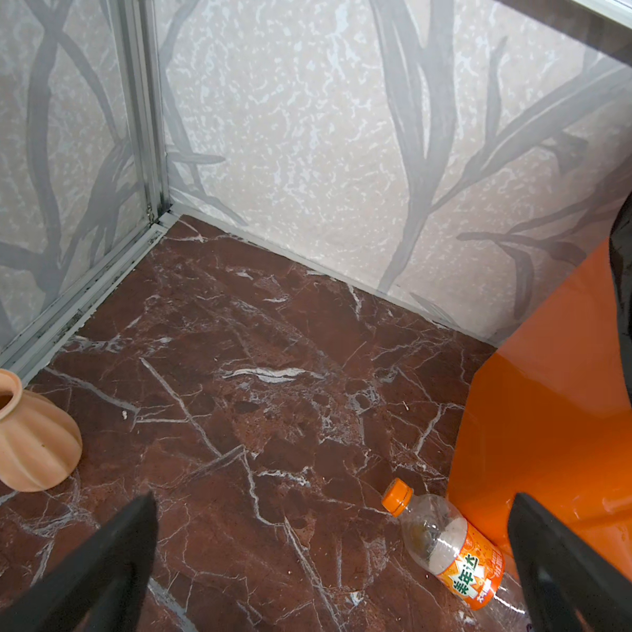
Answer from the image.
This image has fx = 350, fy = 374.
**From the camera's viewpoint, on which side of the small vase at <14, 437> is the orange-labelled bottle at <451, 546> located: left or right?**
Right.

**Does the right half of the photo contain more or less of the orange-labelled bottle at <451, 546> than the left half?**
More.

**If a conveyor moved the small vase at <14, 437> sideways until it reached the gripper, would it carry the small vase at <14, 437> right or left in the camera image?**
Right.

